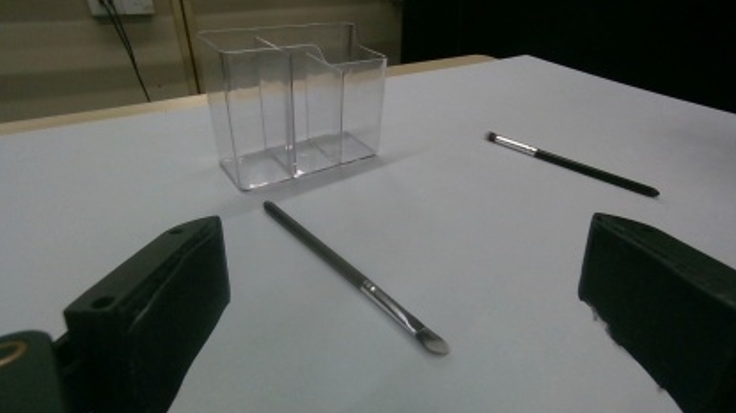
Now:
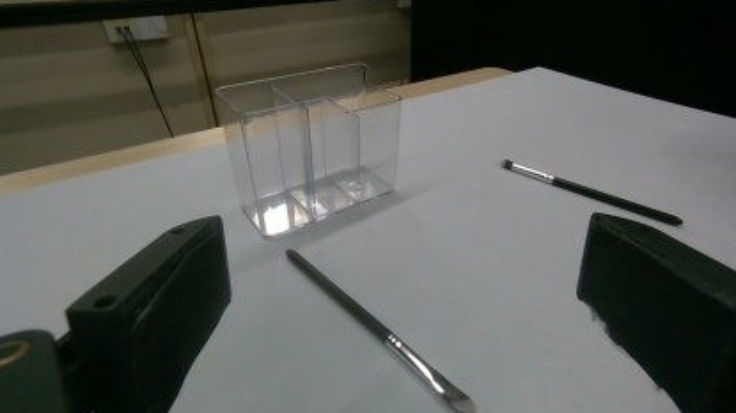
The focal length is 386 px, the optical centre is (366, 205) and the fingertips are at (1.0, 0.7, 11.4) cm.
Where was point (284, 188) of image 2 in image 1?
[265, 147]
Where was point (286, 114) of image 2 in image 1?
[269, 73]
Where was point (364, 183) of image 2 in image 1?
[346, 147]
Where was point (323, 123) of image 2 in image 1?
[307, 89]
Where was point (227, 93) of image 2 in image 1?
[208, 36]
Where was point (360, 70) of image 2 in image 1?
[347, 29]
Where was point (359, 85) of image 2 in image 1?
[345, 51]
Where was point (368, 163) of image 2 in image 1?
[350, 130]
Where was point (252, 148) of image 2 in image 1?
[234, 107]
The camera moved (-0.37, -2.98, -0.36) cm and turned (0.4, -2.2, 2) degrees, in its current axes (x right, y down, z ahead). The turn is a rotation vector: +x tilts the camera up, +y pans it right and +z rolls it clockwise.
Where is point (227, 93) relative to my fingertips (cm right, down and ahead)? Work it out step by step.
Same point in image 1: (208, 36)
Lens distortion: small
With the camera's turn undone = (208, 36) rotated by (-0.4, 2.2, -2) degrees = (220, 47)
Shift in y = 47 - 93 = -46 px
Pixels from centre = 47 - 205 = -158 px
Depth = (focal length * move down - pixels from centre * move ahead) / shift = (386 * (-2.98) - (-158) * (-0.36)) / (-46) = (-1150.28 - 56.88) / (-46) = -1207.16 / (-46) = 26.2 cm
Right of the camera = (x - centre x) * depth / focal length = (227 - 366) * 26.2 / 386 = -9.4 cm
Down from the camera = (y - centre y) * depth / focal length = (93 - 205) * 26.2 / 386 = -7.6 cm
Offset = (right, down, depth) - fingertips = (-9.4, -7.6, 26.2) - (1.0, 0.7, 11.4) = (-10.4, -8.3, 14.8) cm
If I closed now, would that point be between the fingertips? no
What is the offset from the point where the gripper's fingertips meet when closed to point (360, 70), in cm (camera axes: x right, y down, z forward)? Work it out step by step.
Same point in image 1: (347, 29)
Lens distortion: small
With the camera's turn undone = (347, 29) rotated by (-0.4, 2.2, -2) degrees = (356, 33)
Shift in y = 33 - 70 = -37 px
Pixels from centre = 33 - 205 = -172 px
Depth = (focal length * move down - pixels from centre * move ahead) / shift = (386 * (-2.98) - (-172) * (-0.36)) / (-37) = (-1150.28 - 61.92) / (-37) = -1212.2 / (-37) = 32.8 cm
Right of the camera = (x - centre x) * depth / focal length = (360 - 366) * 32.8 / 386 = -0.5 cm
Down from the camera = (y - centre y) * depth / focal length = (70 - 205) * 32.8 / 386 = -11.5 cm
Offset = (right, down, depth) - fingertips = (-0.5, -11.5, 32.8) - (1.0, 0.7, 11.4) = (-1.5, -12.2, 21.4) cm
If I closed now, would that point be between the fingertips? no
